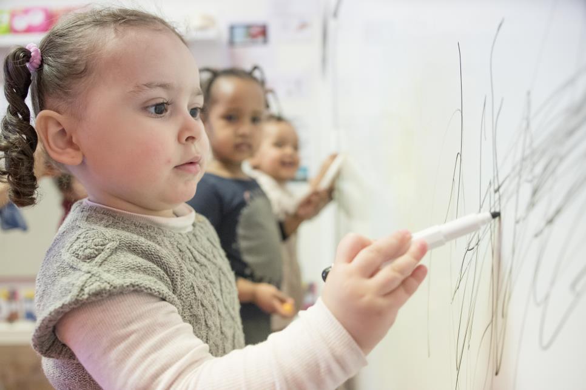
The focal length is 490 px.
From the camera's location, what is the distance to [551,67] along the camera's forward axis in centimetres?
21

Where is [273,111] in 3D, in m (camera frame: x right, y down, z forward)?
(-0.08, -0.33, 1.92)

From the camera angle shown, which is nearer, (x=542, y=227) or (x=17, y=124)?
(x=542, y=227)

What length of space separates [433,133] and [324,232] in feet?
5.25

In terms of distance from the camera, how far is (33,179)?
48 cm

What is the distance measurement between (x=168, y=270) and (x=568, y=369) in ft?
1.03

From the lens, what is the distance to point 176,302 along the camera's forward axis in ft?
1.34

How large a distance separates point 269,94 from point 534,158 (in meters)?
1.76

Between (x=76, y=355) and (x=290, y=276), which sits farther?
(x=290, y=276)

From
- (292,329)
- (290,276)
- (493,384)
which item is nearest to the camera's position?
(493,384)

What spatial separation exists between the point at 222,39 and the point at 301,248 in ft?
2.92

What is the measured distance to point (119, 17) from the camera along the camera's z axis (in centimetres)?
45

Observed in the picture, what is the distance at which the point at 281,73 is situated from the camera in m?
1.96

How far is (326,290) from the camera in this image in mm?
337

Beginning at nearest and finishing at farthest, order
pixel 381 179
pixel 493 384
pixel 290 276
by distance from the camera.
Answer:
1. pixel 493 384
2. pixel 381 179
3. pixel 290 276

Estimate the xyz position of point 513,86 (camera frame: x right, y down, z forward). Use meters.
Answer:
(0.11, -0.06, 0.25)

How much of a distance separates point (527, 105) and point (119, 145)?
32 cm

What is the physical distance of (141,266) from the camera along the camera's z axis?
39cm

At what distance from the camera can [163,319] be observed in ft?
1.18

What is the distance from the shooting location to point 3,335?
189cm

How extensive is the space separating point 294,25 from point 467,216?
5.87 ft

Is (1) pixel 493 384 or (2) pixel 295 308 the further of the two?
(2) pixel 295 308

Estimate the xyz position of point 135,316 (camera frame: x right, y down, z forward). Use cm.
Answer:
(-11, 9, 35)
